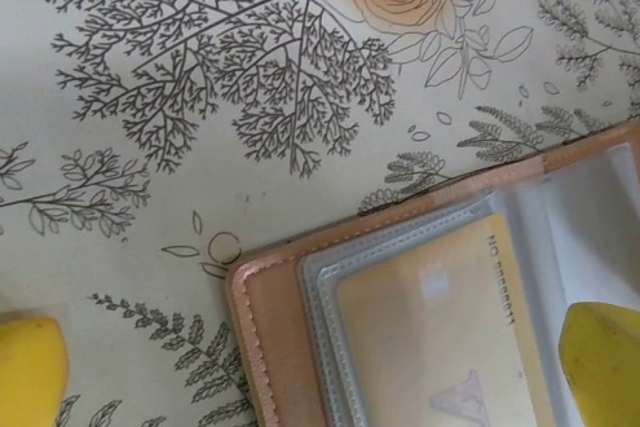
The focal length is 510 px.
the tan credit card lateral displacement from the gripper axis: right 3.3 cm
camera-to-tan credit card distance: 12.9 cm
